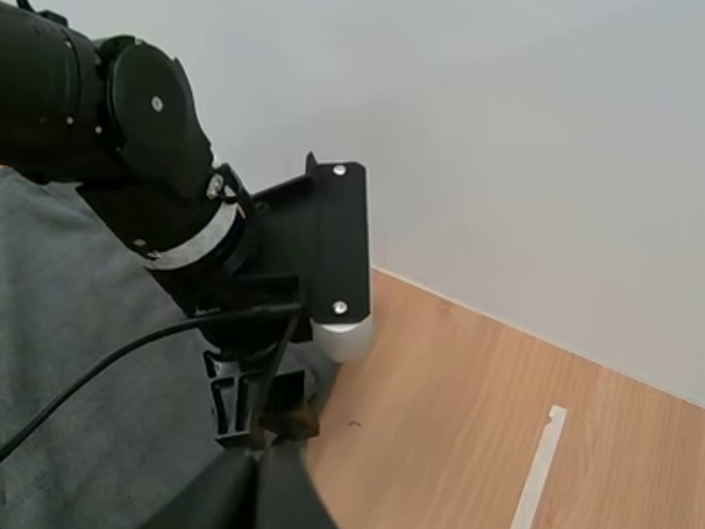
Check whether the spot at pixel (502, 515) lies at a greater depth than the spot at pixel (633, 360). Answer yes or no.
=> no
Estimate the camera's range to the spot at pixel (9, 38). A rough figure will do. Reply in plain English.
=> The distance from the camera to the spot at pixel (9, 38) is 25 cm.
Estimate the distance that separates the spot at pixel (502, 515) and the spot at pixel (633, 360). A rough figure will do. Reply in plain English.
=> As the crow flies, the spot at pixel (502, 515) to the spot at pixel (633, 360) is 17 cm.
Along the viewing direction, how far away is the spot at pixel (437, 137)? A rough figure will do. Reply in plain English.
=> The depth of the spot at pixel (437, 137) is 49 cm.
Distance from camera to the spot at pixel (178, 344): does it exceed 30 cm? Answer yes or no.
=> yes
